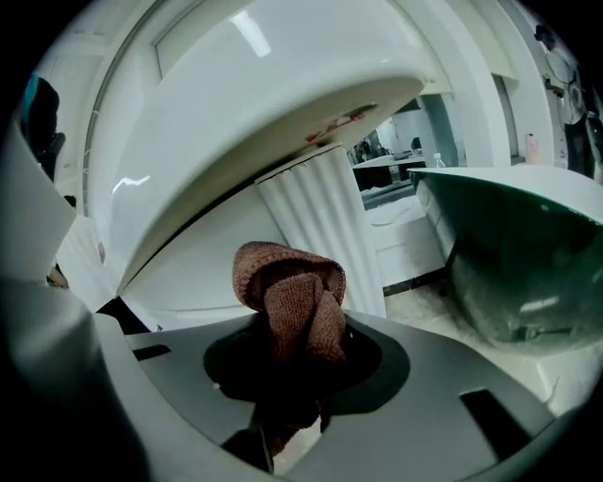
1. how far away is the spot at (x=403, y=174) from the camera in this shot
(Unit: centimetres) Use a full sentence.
Along the camera's viewing axis, the spot at (x=403, y=174) is 94 centimetres out.
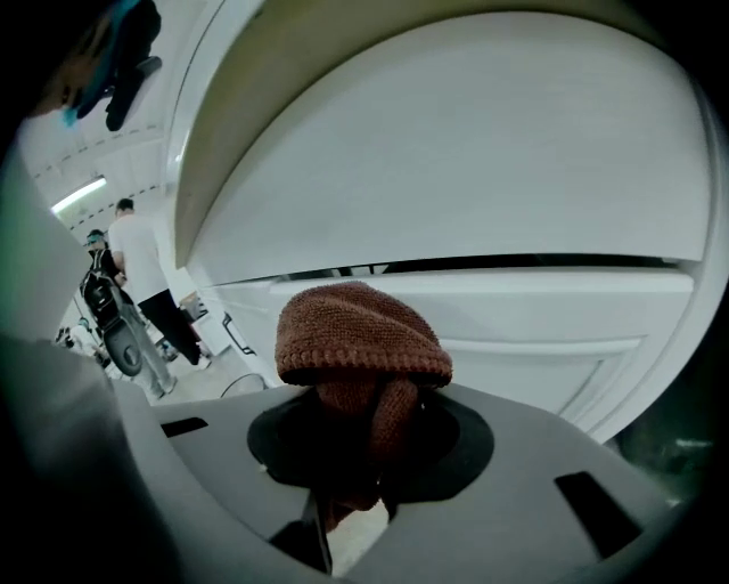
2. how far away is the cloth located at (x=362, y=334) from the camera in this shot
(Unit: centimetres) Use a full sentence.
Along the camera's viewing axis, the cloth located at (x=362, y=334) is 7 centimetres out.
